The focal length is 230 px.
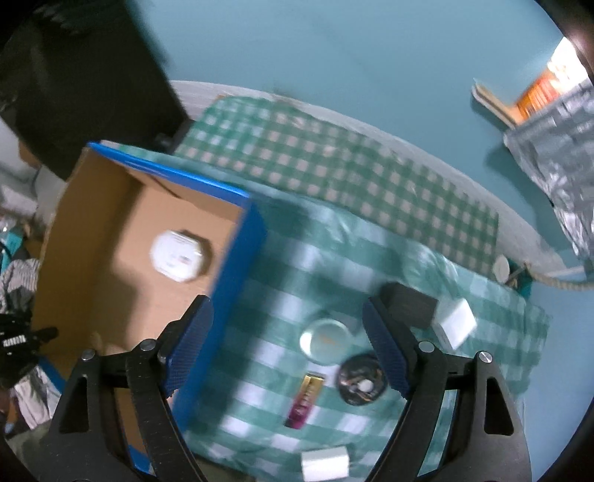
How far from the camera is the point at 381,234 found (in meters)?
0.259

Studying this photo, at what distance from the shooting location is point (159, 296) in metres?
0.251

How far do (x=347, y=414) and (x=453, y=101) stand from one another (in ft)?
2.167

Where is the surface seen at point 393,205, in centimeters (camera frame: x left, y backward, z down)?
(-31.1, -61.9, -10.2)

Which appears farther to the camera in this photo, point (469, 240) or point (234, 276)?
point (469, 240)

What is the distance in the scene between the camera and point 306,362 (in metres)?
0.234

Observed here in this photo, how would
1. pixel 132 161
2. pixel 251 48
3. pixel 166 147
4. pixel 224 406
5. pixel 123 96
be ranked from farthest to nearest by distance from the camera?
pixel 166 147 > pixel 123 96 > pixel 251 48 > pixel 224 406 > pixel 132 161

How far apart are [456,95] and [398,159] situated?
297 mm

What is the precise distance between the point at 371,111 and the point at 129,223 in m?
0.650

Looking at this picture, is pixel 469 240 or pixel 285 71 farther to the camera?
pixel 469 240

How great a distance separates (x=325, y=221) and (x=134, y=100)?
0.863 meters

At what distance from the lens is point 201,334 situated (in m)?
0.091

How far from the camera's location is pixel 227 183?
0.897ft

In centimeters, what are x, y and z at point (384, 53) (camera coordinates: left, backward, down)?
(-21.9, -35.5, -42.1)

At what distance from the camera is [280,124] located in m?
0.679

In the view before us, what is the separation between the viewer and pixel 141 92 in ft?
1.989

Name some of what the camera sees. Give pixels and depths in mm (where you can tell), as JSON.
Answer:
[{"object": "white block", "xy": [455, 323], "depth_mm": 209}, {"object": "silver bag", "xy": [557, 162]}, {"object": "box", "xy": [238, 259]}, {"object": "white roll", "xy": [325, 462]}, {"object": "black block", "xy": [408, 304], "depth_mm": 204}, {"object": "clear round lid", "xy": [326, 341]}]

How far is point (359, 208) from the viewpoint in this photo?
1.988 feet
